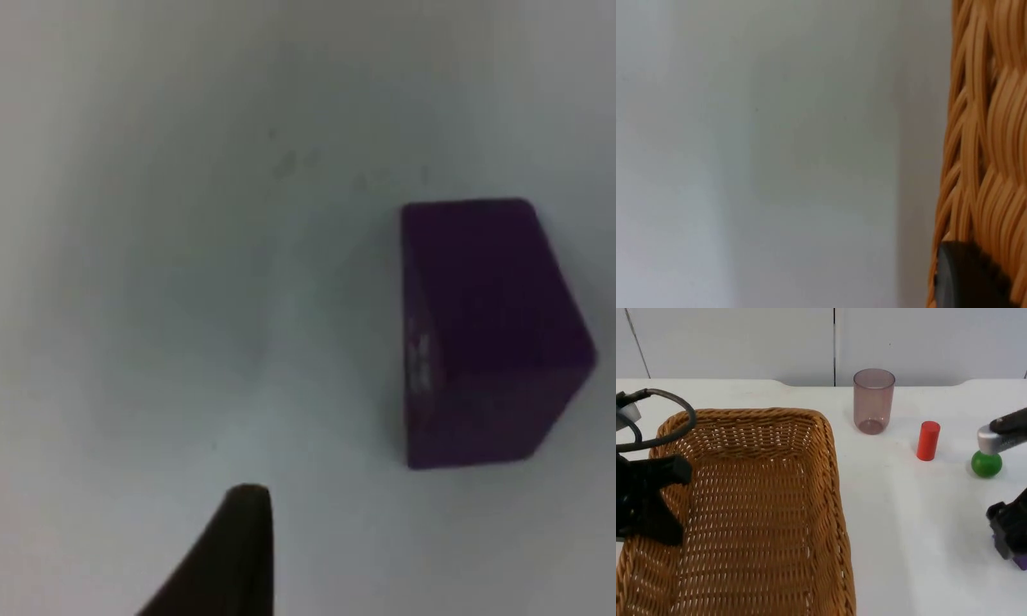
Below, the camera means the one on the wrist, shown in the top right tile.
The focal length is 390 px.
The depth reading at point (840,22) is 7.7 inches.
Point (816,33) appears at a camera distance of 7.5 inches.
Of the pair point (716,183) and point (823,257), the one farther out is point (823,257).
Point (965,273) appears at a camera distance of 4.7 inches.
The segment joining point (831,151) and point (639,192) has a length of 3.6 inches.
